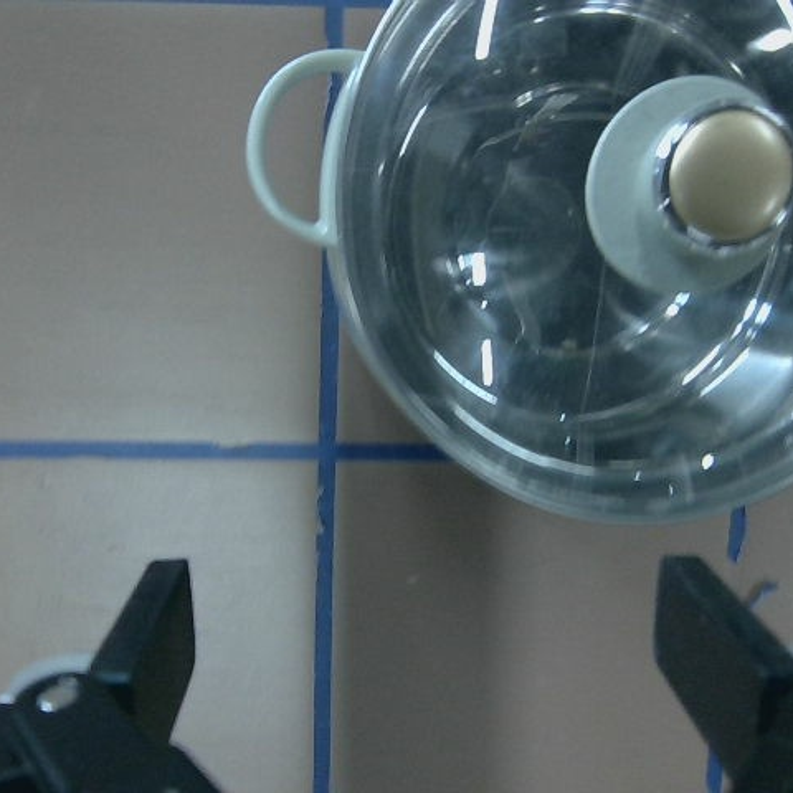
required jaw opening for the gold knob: 1.4 in
